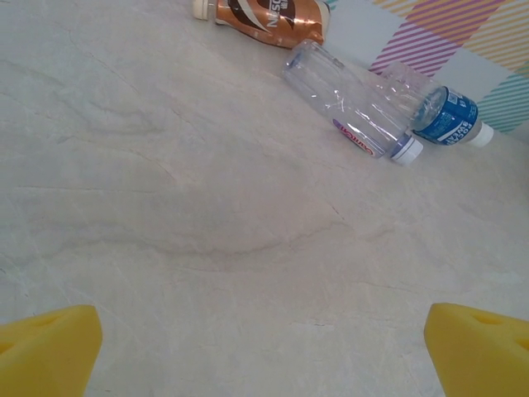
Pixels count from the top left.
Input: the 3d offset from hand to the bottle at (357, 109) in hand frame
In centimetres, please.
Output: Estimate: 10.8 centimeters to the right, 0.5 centimeters up and 29.6 centimeters forward.
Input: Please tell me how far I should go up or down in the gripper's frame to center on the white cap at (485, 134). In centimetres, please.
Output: The up/down offset of the white cap at (485, 134) from the tool axis, in the gripper's frame, is 3.2 centimeters down.
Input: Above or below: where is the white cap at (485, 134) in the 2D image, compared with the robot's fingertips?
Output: In the 2D image, the white cap at (485, 134) is above the robot's fingertips.
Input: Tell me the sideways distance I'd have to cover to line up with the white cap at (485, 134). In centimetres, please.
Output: Best guess: 28.7 centimeters to the right.
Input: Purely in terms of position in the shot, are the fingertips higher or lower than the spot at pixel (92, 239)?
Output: The fingertips are lower in the shot.
